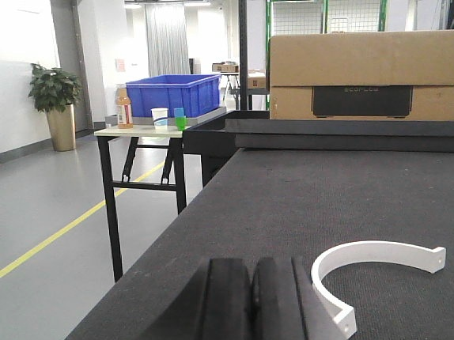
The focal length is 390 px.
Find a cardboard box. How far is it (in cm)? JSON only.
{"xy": [382, 75], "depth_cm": 104.1}
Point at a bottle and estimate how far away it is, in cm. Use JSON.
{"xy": [123, 104], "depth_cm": 179.5}
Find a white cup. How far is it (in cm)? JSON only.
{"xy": [159, 114], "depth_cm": 185.2}
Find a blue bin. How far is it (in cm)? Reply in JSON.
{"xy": [194, 92], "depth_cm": 198.2}
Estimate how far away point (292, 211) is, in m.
0.648
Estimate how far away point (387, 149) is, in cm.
106.3
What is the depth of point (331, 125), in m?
1.065
